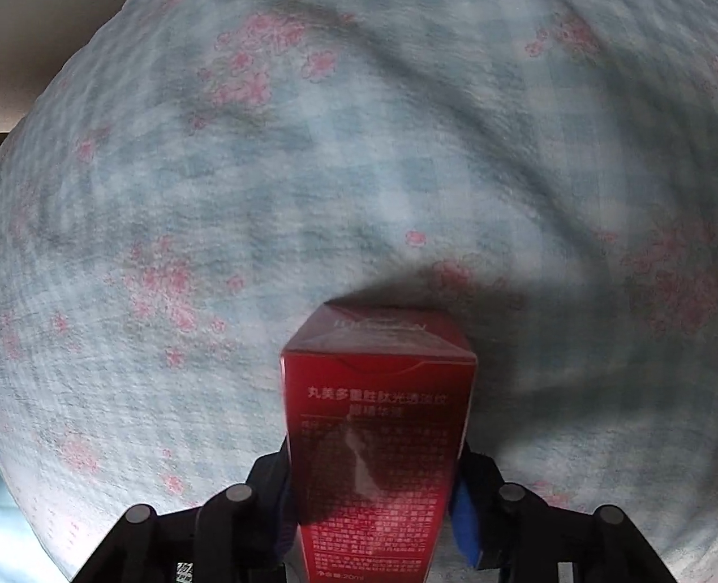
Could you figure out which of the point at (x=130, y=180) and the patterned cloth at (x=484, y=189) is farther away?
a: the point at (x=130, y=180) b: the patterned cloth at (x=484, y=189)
a
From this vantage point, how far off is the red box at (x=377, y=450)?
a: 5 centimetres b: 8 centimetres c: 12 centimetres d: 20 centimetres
b
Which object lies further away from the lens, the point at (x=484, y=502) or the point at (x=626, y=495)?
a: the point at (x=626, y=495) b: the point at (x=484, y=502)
a
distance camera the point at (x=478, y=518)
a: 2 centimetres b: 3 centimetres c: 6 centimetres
c
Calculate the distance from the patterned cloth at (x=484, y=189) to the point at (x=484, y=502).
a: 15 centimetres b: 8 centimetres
b
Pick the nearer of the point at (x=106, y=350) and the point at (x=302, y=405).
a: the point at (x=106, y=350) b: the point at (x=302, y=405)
b
